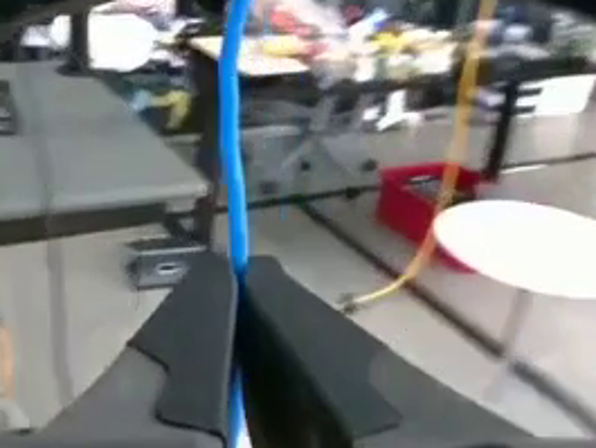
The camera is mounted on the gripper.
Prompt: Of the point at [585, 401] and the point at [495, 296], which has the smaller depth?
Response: The point at [585, 401] is closest.

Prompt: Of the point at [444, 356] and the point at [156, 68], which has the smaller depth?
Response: The point at [444, 356] is closest.

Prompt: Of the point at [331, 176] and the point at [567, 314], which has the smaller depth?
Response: The point at [567, 314] is closest.

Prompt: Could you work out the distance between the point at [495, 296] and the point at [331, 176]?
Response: They're about 1.02 m apart.

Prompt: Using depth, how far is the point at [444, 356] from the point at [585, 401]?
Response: 0.39 m or so.

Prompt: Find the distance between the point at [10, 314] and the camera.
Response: 2.21 m from the camera.

